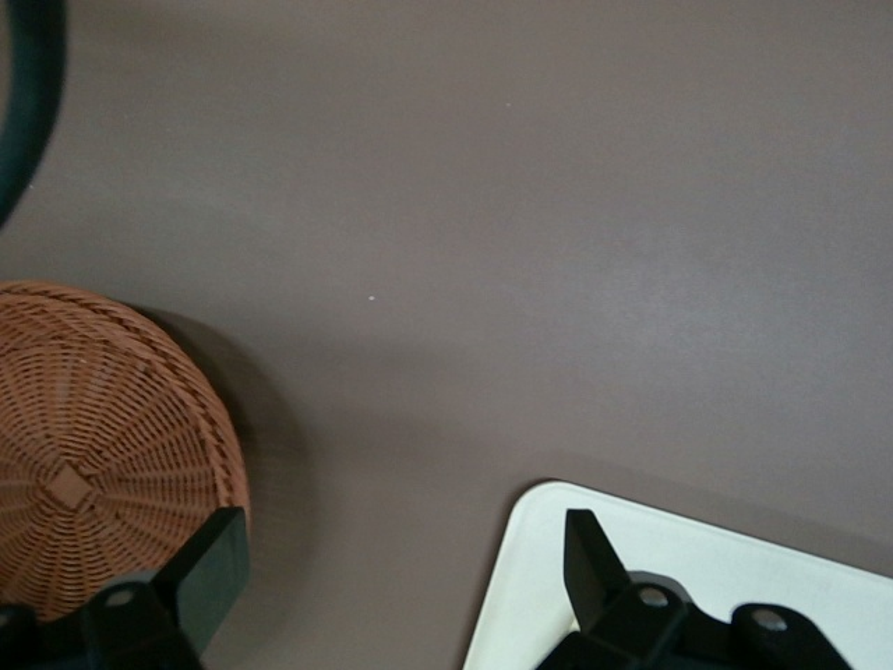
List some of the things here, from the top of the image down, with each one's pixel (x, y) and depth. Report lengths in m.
1. brown wicker basket: [115, 447]; 0.387 m
2. white plastic tray: [526, 610]; 0.392 m

